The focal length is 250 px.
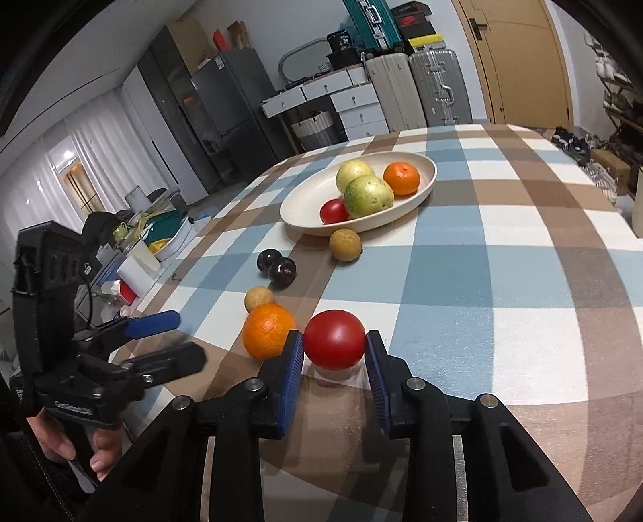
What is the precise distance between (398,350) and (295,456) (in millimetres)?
90

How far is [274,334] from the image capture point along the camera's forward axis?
151 mm

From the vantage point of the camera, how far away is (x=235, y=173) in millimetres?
2498

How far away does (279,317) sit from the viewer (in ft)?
0.52

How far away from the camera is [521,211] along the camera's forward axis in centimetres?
18.3

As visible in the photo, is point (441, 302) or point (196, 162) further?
point (196, 162)

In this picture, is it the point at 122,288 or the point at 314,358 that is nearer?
the point at 314,358

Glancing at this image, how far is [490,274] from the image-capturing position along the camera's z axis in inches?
6.08

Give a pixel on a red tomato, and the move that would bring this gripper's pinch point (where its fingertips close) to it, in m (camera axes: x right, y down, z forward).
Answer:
(334, 339), offset (0.000, -0.009, -0.018)

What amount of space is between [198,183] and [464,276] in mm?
3426

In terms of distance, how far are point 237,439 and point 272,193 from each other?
45.9 centimetres

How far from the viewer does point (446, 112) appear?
128.7cm

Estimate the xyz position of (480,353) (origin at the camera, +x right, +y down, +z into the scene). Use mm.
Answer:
(85, 43, 120)

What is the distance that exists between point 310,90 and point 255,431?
2.08 meters

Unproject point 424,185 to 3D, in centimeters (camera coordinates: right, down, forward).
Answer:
(10.6, -10.9, 26.0)

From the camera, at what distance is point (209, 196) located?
9.522 ft

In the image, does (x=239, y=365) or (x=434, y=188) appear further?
(x=434, y=188)

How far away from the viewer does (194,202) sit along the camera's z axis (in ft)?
9.88
